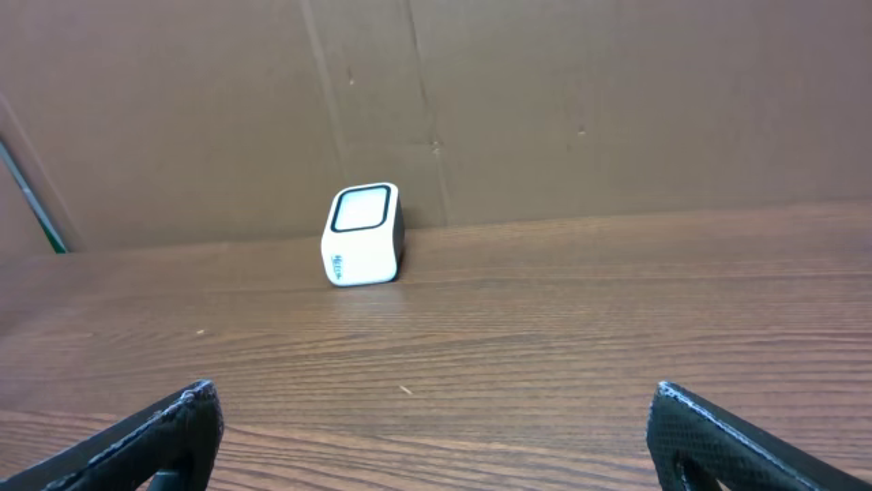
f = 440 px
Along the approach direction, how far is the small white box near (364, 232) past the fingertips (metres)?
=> approx. 0.414 m
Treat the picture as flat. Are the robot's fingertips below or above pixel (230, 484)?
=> above
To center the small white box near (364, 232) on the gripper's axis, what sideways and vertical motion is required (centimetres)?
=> left by 8.4 cm and down by 13.7 cm
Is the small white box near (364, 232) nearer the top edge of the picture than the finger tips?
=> yes
